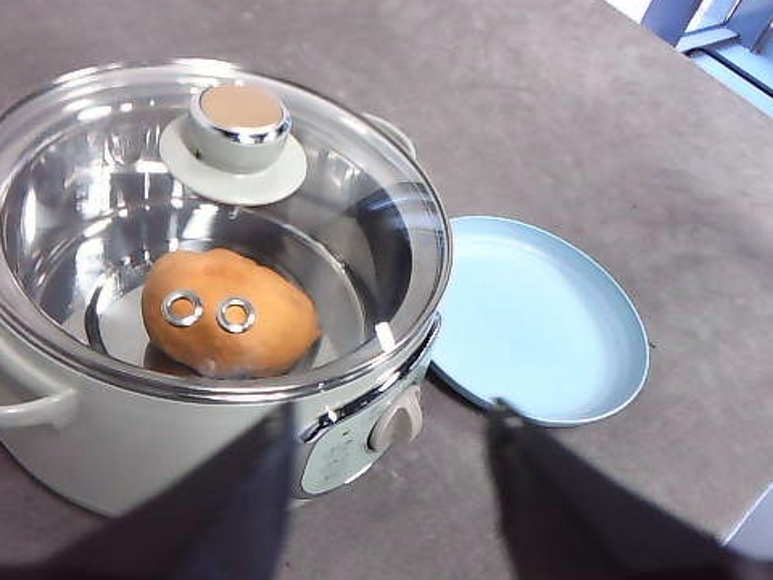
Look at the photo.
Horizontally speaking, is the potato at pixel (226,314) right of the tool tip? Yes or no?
No.

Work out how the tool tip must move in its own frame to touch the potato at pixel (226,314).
7.1 centimetres to the left, 5.2 centimetres down, 17.0 centimetres forward.

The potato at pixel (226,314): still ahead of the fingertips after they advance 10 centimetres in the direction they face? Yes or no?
Yes.

